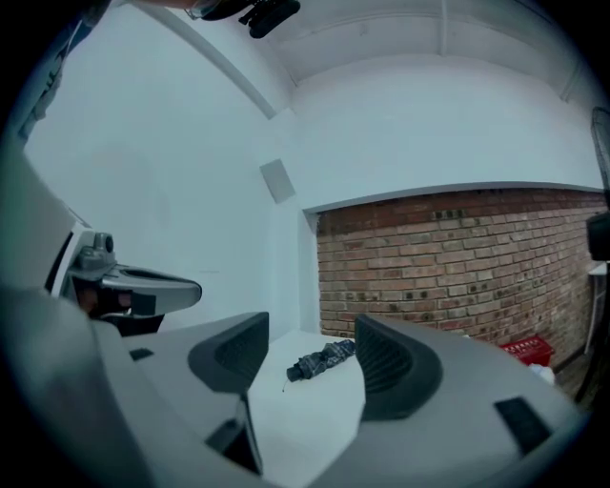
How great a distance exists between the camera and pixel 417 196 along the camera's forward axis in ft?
2.289

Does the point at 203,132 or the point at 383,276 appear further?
the point at 383,276

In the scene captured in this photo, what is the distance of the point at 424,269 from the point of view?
2.084 ft

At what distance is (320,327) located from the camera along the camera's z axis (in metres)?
0.821

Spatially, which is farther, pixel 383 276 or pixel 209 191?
pixel 383 276

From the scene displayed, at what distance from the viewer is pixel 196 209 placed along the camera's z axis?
430mm

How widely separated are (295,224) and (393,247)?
1.810 ft

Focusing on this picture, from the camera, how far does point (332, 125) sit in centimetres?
84.0

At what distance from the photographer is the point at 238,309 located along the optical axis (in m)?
0.537

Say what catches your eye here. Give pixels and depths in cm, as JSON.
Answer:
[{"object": "umbrella", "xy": [321, 360], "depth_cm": 35.3}]

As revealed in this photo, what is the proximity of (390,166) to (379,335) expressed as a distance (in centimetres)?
83.2

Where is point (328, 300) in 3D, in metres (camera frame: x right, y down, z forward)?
(0.111, 0.349, 0.831)

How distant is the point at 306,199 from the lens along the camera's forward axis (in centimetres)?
83.0

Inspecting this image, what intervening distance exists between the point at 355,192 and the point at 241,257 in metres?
0.644

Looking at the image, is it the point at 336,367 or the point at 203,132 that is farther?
the point at 203,132

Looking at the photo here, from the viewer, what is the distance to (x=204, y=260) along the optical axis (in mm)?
442

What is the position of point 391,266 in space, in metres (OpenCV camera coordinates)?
(0.442, 0.127, 0.717)

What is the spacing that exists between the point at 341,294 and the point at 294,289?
290 millimetres
